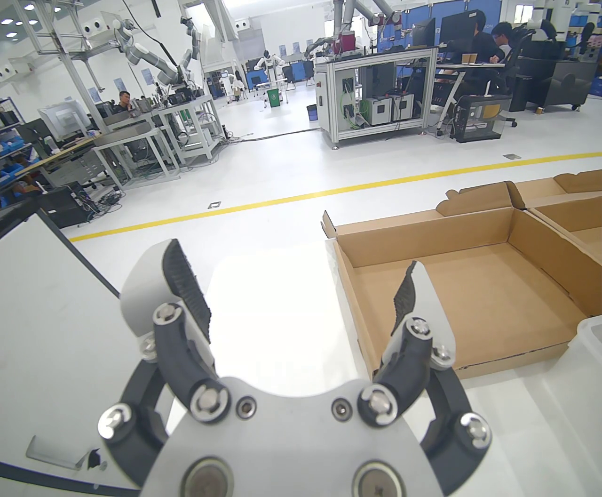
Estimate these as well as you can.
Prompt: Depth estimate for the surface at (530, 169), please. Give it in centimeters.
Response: 183.8 cm.

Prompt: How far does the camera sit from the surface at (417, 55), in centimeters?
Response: It's 235.1 cm away.

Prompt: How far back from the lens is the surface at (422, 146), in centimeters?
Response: Estimated at 250.8 cm.

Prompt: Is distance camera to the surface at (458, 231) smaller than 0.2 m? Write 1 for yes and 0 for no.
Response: 0

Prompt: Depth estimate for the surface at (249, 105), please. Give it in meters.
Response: Around 5.678 m.

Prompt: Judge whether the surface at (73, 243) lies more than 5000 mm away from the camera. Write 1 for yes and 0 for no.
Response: 0

